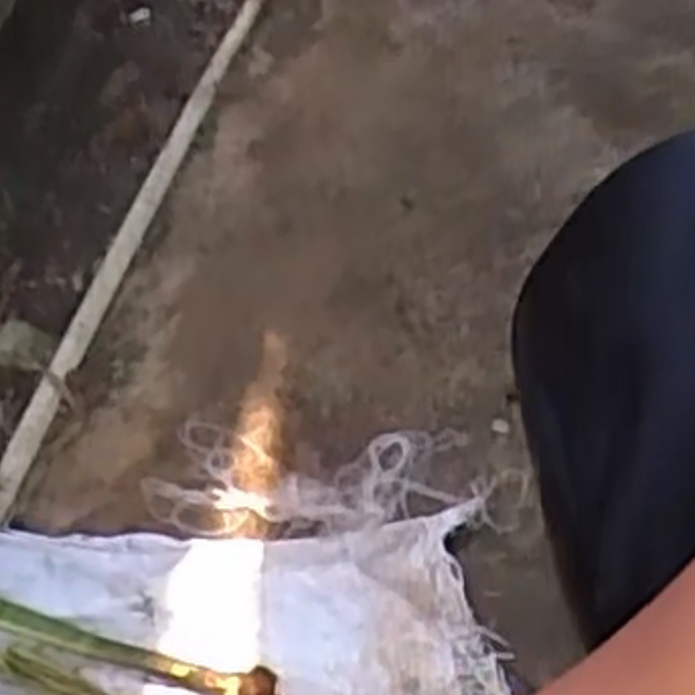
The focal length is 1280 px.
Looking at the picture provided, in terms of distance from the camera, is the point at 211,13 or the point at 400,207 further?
the point at 211,13

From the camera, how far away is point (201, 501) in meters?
0.92

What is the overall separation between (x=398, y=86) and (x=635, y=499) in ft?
3.25

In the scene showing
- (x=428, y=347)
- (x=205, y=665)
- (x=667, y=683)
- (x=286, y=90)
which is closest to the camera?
(x=667, y=683)

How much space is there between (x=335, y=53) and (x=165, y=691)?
753 mm

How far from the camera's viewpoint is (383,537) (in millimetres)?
863

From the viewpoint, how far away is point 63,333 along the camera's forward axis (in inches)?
41.90

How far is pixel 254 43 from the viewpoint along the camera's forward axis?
4.490ft

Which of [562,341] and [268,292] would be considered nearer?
[562,341]

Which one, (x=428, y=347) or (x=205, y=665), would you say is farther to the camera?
(x=428, y=347)

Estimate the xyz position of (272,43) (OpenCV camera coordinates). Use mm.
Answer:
(-79, -321, 1368)

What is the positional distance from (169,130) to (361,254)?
28.9 cm

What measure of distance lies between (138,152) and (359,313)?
32.0cm

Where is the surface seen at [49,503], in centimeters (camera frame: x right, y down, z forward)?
(-22.0, 11.5, 94.1)

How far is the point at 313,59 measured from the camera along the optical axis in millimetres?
1323

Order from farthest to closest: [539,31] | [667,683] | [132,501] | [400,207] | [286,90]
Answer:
1. [539,31]
2. [286,90]
3. [400,207]
4. [132,501]
5. [667,683]

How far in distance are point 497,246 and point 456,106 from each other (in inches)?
11.85

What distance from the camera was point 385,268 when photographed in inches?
43.31

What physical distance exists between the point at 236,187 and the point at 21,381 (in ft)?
0.94

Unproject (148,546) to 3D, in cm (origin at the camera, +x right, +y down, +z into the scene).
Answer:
(-13.9, 13.9, 89.1)

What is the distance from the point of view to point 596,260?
39.7cm

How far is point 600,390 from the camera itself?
1.261 ft

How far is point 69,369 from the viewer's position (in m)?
1.03
